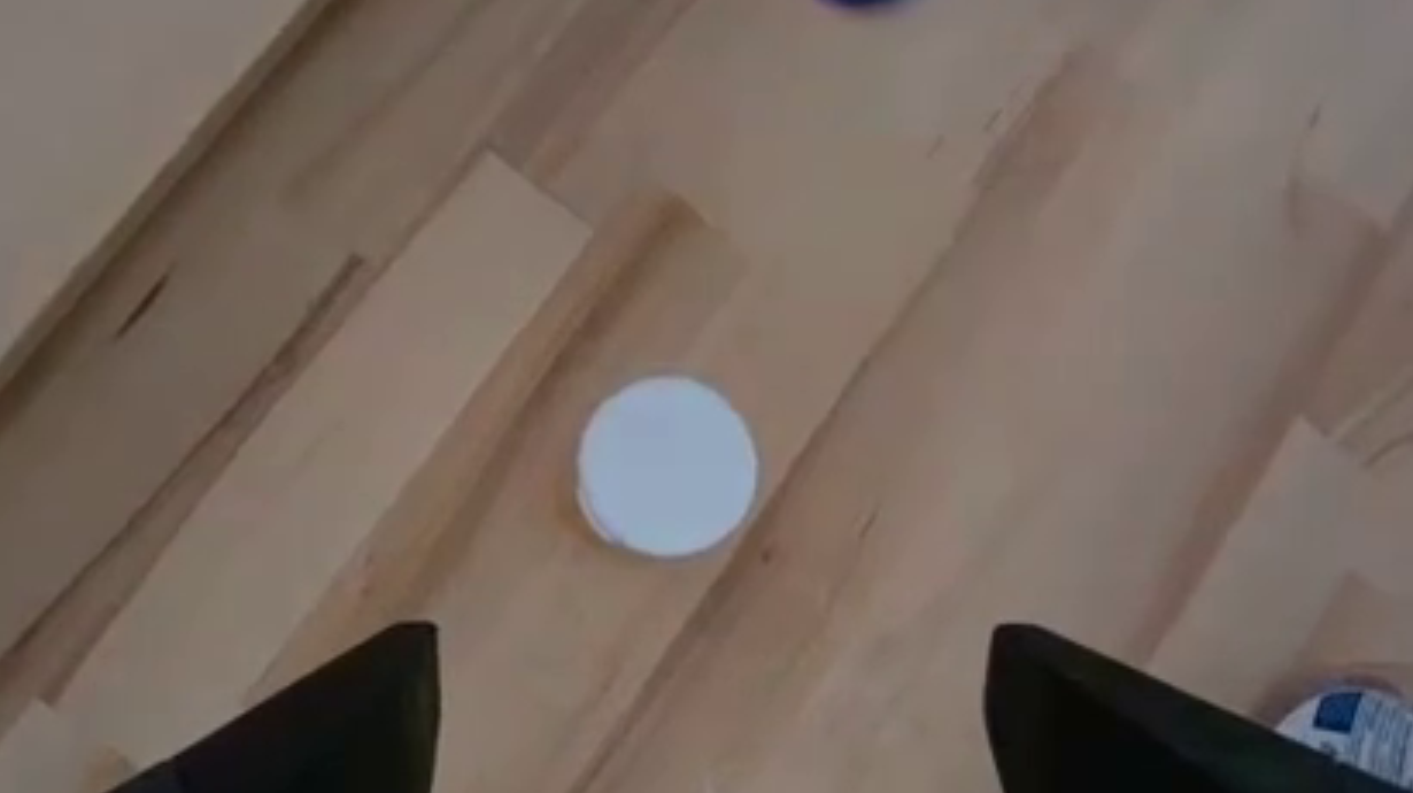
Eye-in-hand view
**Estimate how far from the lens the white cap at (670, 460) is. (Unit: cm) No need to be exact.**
Estimated at 28 cm.

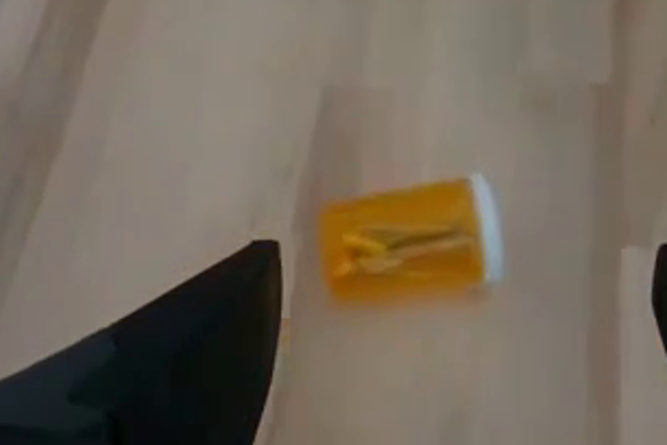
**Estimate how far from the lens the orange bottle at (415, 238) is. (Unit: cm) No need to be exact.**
Estimated at 27 cm.

